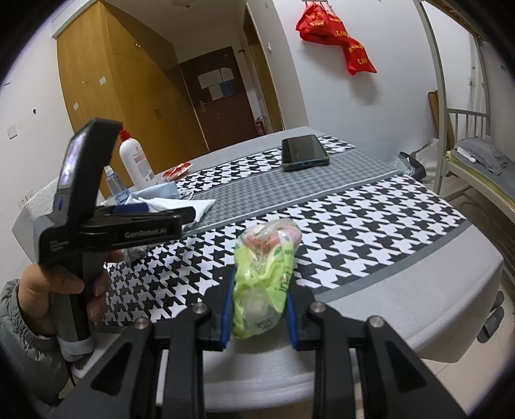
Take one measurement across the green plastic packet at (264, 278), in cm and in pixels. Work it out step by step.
True size ≈ 3.0 cm
Edges: (236, 271), (289, 284)
Size in pixels = √((289 - 236)² + (284 - 271)²) = 55 px
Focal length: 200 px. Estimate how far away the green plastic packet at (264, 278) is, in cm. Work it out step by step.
Depth = focal length × true size / size in pixels = 200 × 3.0 / 55 = 10.9 cm
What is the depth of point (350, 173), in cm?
24.8
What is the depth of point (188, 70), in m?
2.809
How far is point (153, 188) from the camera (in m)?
0.310
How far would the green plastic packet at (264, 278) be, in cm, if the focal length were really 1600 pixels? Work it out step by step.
Depth = focal length × true size / size in pixels = 1600 × 3.0 / 55 = 87.3 cm
